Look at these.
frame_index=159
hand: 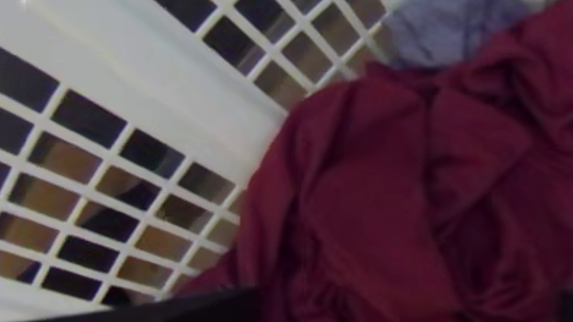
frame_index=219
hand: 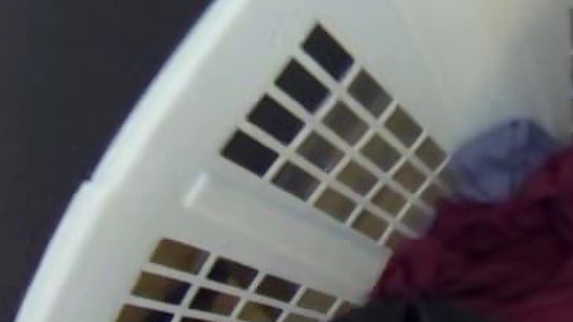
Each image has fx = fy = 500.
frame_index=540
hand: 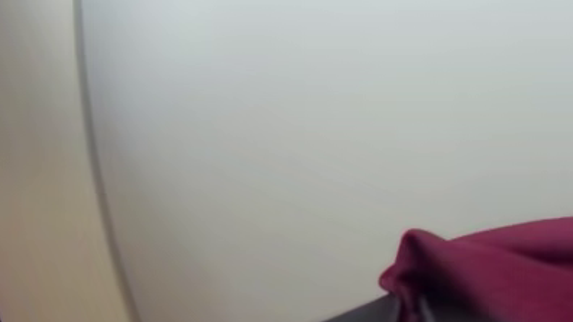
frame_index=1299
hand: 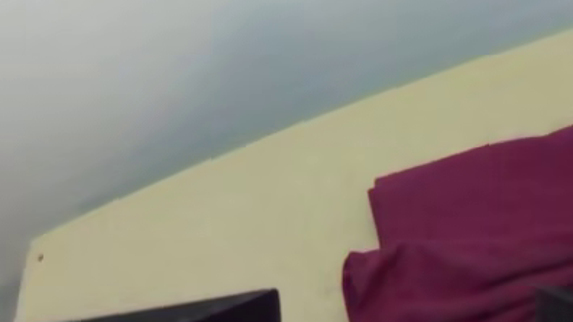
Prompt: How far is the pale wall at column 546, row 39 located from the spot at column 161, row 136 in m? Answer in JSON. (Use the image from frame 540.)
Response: {"result_m": 0.536}

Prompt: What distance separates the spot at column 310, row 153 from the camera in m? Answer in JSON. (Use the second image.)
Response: {"result_m": 0.276}

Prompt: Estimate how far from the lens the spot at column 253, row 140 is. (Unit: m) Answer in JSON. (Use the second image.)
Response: {"result_m": 0.258}

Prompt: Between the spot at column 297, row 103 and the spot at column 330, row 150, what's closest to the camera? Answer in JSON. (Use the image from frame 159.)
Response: {"result": "spot at column 330, row 150"}

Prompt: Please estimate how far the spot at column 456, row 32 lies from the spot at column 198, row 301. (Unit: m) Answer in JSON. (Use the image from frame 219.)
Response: {"result_m": 0.213}

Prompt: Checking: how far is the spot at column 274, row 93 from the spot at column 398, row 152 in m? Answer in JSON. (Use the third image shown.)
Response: {"result_m": 0.176}

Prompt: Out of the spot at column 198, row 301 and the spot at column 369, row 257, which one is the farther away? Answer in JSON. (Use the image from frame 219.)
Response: {"result": "spot at column 369, row 257"}

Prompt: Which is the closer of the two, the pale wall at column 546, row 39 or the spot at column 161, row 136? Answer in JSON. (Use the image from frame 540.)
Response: {"result": "pale wall at column 546, row 39"}

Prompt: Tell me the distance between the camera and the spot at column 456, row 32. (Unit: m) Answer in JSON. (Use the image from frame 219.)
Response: {"result_m": 0.268}

